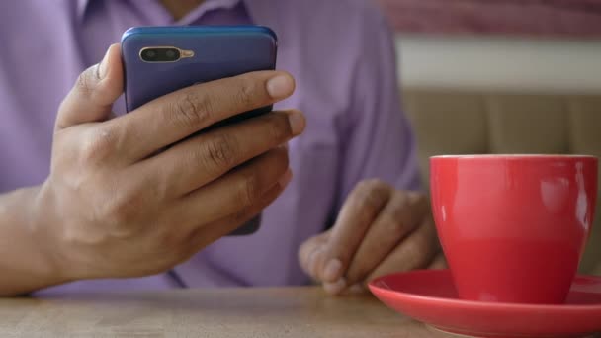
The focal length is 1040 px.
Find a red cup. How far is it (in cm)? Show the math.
Pixel: (513, 222)
Edge pixels: (434, 218), (590, 226)
Apparent span = √((590 − 434)² + (226 − 218)²) = 156 px
Actual span ≈ 7.2 cm
Distance from the camera = focal length × actual span ÷ apparent span = 1040 × 7.2 ÷ 156 = 48.0 cm
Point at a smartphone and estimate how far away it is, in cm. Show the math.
Pixel: (194, 63)
Edge pixels: (123, 55), (271, 69)
Apparent span = √((271 − 123)² + (69 − 55)²) = 149 px
Actual span ≈ 7.5 cm
Distance from the camera = focal length × actual span ÷ apparent span = 1040 × 7.5 ÷ 149 = 52.3 cm
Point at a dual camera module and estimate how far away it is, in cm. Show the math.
Pixel: (163, 54)
Edge pixels: (139, 54), (193, 53)
Apparent span = √((193 − 139)² + (54 − 53)²) = 54 px
Actual span ≈ 2.7 cm
Distance from the camera = focal length × actual span ÷ apparent span = 1040 × 2.7 ÷ 54 = 52.0 cm
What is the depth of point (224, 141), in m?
0.53
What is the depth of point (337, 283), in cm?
61.3
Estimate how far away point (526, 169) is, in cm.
46.7
